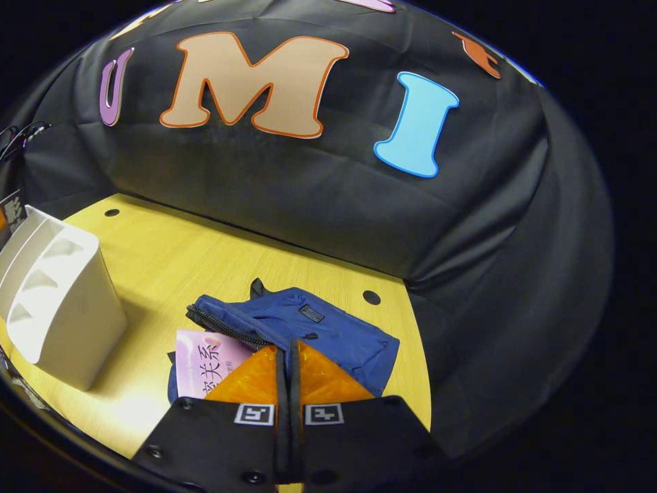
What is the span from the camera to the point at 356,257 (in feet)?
2.04

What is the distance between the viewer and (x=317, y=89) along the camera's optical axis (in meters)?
0.34

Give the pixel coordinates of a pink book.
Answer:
(202, 363)

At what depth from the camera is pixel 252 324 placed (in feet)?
0.47

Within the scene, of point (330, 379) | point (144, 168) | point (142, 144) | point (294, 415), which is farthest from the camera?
point (144, 168)

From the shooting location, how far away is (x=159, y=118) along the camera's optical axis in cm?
33.8

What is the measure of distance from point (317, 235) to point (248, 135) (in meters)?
0.33

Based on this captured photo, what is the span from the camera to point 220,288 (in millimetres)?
396

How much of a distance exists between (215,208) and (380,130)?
479 millimetres

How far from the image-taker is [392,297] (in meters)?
0.59

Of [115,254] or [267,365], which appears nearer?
[267,365]

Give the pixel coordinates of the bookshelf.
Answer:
[69, 308]

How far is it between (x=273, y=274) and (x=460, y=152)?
55.4 centimetres

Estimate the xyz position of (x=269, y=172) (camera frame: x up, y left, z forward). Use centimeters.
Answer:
(19.6, 13.2, 47.1)

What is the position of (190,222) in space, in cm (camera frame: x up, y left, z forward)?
(8.7, 40.5, 55.4)

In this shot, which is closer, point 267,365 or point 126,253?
point 267,365

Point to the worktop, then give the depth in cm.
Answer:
[172,253], 42.0 cm

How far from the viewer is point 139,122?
324mm

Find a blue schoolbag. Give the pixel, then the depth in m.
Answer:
(315, 329), 0.382 m

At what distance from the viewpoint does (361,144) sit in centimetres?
41.4

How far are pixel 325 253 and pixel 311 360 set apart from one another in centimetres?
51.5
